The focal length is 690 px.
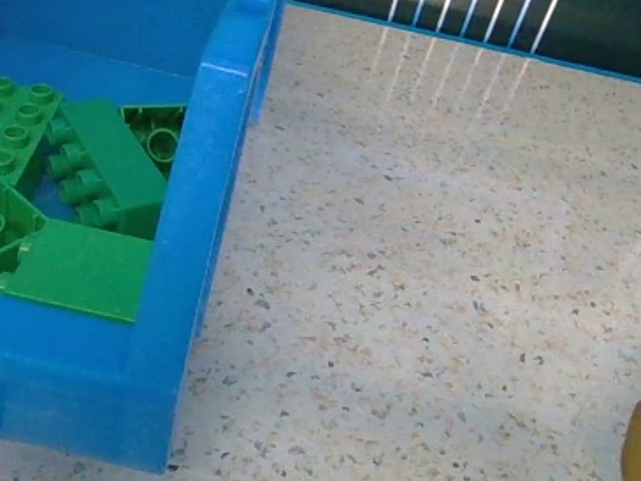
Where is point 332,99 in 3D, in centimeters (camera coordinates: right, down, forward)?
(0.6, -7.6, 36.6)

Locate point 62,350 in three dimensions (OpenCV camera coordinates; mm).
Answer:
(-54, 23, 141)

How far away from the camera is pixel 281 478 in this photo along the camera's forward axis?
7.68 inches

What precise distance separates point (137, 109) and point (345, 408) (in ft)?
0.429

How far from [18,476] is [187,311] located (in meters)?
0.078

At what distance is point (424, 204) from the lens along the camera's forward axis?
0.312 meters

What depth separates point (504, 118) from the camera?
1.303ft

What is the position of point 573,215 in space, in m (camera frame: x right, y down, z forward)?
(0.120, -0.013, 0.336)

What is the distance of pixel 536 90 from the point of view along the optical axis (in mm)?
439

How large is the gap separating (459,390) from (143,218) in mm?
118

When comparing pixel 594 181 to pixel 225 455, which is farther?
pixel 594 181

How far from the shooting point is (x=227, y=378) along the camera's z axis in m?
0.215

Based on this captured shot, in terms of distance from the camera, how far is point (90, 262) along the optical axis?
18.7cm

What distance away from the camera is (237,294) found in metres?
0.243

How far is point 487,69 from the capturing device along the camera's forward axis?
17.54 inches

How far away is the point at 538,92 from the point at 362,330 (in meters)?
0.260

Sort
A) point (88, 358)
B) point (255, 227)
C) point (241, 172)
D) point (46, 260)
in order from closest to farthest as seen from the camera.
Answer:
point (88, 358)
point (46, 260)
point (255, 227)
point (241, 172)

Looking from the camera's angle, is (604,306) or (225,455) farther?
(604,306)

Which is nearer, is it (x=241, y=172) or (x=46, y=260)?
(x=46, y=260)

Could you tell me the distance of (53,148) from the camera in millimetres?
258

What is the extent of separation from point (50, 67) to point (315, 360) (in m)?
0.196

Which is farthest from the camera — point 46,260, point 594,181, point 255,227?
point 594,181

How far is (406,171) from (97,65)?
158 mm
